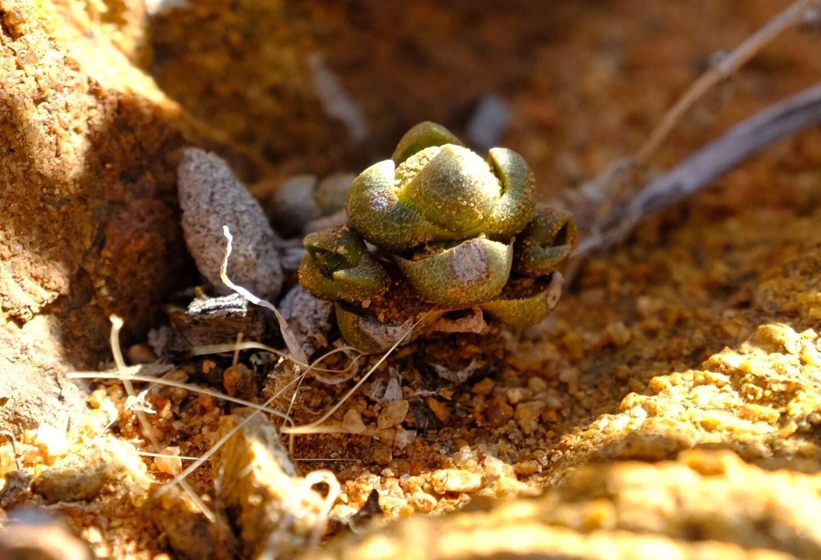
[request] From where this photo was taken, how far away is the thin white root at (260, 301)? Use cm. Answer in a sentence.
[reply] The thin white root at (260, 301) sits about 8.8 cm away.
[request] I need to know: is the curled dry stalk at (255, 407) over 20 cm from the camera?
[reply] no
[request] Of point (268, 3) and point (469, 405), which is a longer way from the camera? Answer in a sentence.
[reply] The farther one is point (268, 3).
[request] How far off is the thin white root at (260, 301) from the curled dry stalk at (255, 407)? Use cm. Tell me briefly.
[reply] About 0.9 cm.
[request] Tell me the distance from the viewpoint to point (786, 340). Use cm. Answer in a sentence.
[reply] I'd estimate 8.9 cm.
